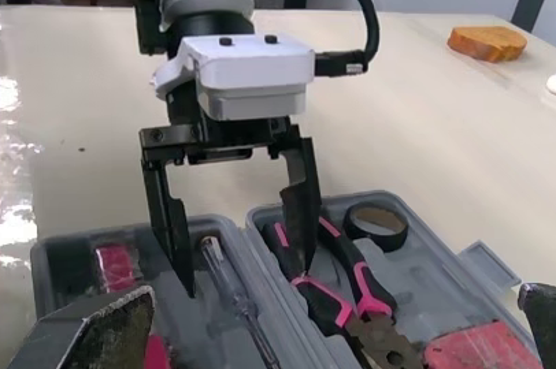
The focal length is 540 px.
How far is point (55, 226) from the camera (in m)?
0.35
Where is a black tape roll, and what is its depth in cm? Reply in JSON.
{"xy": [373, 222], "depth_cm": 36.0}
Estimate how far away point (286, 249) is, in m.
0.33
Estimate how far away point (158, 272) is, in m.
0.32
